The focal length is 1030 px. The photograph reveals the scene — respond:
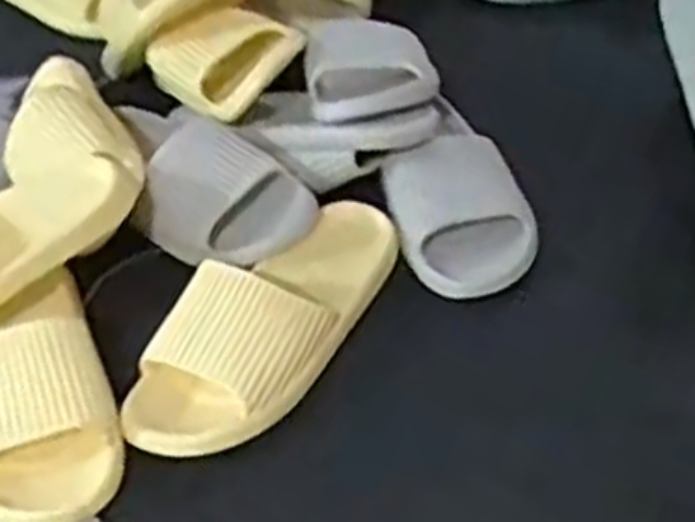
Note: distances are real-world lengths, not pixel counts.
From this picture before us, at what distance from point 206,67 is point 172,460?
345mm

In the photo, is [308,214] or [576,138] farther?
[576,138]

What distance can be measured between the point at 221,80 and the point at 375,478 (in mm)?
360

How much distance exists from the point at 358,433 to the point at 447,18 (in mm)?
665

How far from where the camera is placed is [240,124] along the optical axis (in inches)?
36.86

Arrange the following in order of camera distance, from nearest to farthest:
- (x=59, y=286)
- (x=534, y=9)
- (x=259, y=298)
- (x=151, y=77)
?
1. (x=259, y=298)
2. (x=59, y=286)
3. (x=151, y=77)
4. (x=534, y=9)

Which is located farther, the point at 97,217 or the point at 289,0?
the point at 289,0

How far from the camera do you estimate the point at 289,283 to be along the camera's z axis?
0.846 meters

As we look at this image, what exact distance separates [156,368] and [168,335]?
0.025 meters

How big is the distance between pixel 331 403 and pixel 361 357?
0.042 metres

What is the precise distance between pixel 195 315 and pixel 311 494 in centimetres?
16.7

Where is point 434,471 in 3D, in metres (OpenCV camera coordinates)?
(0.071, 0.172, 0.841)

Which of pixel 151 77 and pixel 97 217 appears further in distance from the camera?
pixel 151 77

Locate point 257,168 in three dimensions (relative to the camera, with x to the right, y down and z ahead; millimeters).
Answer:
(-72, -75, 874)

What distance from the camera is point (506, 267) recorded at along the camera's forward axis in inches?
32.88

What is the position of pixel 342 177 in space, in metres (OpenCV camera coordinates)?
(-0.003, -0.070, 0.889)

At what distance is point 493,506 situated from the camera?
83.9 centimetres

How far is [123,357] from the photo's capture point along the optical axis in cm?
85.6

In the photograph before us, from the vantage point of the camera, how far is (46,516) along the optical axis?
70.7 cm

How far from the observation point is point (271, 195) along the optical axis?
86.8 centimetres

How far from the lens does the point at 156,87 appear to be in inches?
40.13

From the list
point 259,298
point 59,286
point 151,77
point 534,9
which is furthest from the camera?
point 534,9

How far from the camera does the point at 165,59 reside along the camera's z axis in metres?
0.959
